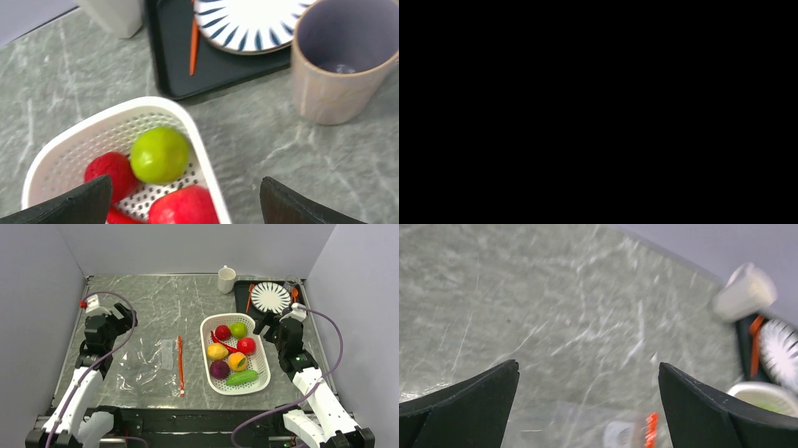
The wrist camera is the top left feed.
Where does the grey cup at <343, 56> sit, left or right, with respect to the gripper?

right

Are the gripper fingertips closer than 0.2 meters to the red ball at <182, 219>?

yes

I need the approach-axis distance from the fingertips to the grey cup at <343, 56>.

approximately 0.183 meters

